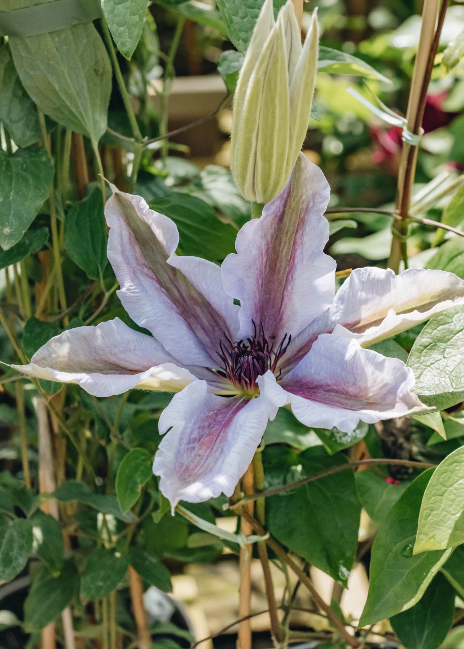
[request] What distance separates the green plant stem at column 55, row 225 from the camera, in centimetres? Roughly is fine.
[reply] It's 38 centimetres away.
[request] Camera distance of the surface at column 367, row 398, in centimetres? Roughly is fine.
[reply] Around 28 centimetres.
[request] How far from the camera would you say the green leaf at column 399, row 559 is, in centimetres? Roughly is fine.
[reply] Depth: 34 centimetres.
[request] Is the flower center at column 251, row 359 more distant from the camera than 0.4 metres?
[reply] No.
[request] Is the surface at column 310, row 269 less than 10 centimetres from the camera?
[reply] No.
